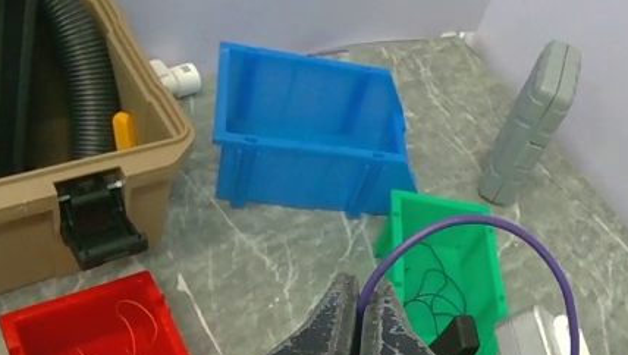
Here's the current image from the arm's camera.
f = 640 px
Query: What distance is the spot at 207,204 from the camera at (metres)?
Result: 0.731 m
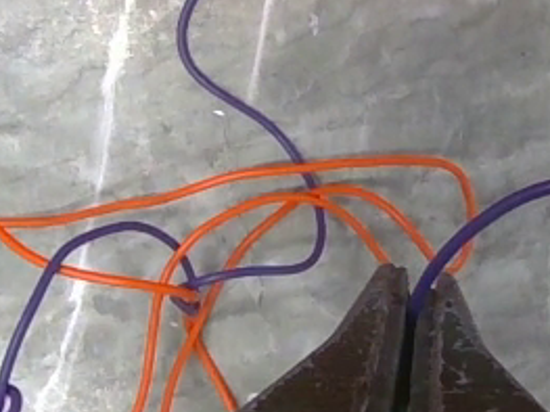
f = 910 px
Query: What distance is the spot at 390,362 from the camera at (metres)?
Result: 0.101 m
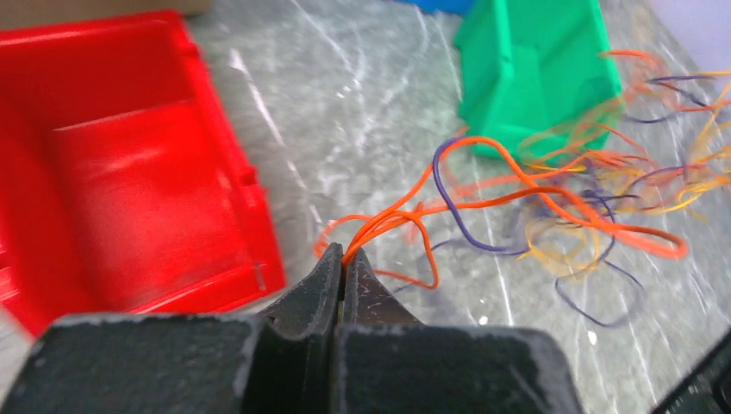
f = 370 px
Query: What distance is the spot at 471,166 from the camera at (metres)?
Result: 0.347 m
